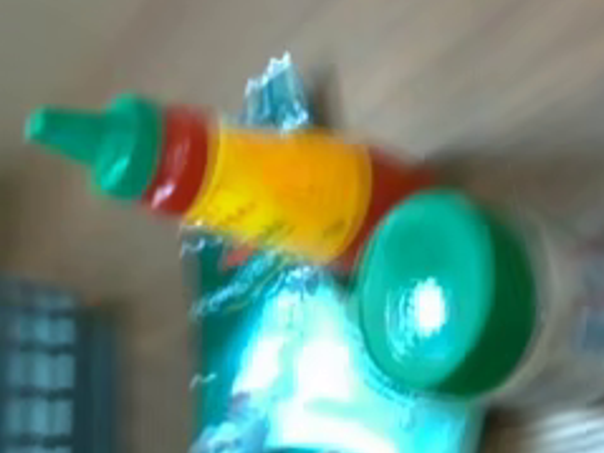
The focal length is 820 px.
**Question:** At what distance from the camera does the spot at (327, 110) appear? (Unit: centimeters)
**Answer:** 48.6

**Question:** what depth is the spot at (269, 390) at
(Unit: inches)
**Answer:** 17.2

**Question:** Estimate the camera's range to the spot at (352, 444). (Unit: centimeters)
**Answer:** 36.3

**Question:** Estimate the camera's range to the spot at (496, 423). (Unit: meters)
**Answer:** 0.333

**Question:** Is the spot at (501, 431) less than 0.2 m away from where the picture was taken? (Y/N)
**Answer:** N

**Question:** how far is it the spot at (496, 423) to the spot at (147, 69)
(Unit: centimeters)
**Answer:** 52.1

